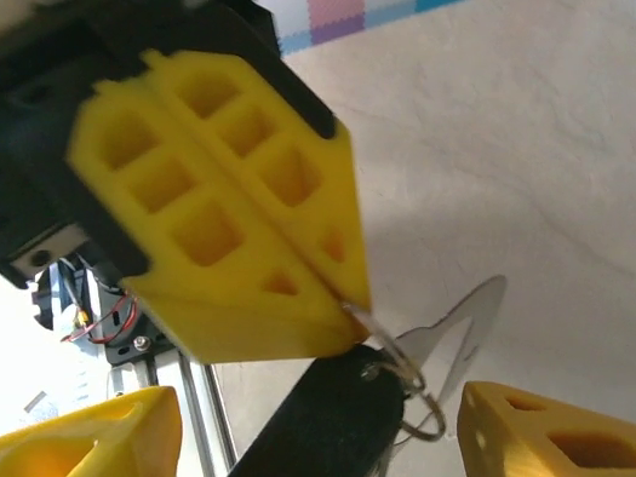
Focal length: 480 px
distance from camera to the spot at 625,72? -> I'd say 58.3 centimetres.
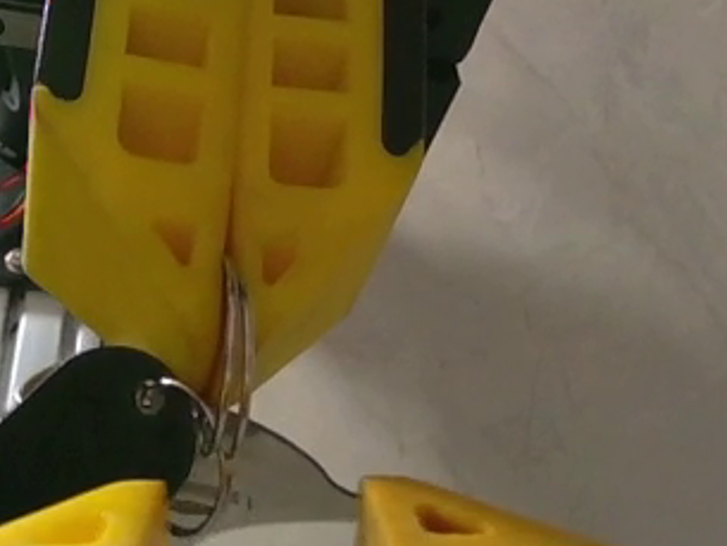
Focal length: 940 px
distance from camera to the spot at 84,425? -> I'd say 10.6 centimetres.
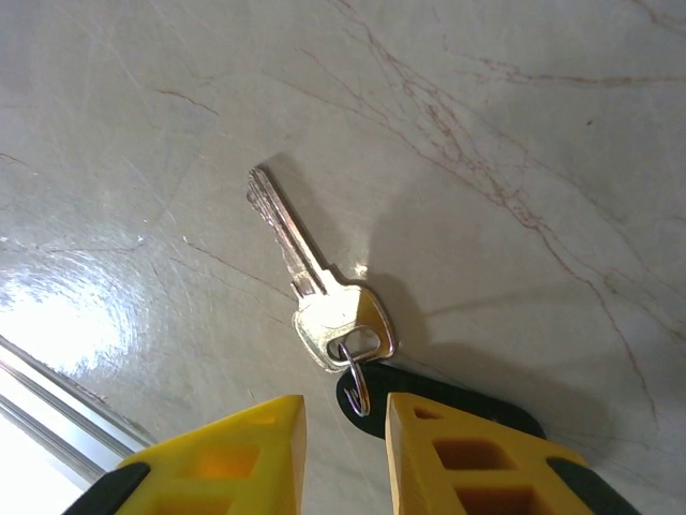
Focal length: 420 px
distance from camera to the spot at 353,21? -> I'd say 7.6 centimetres.
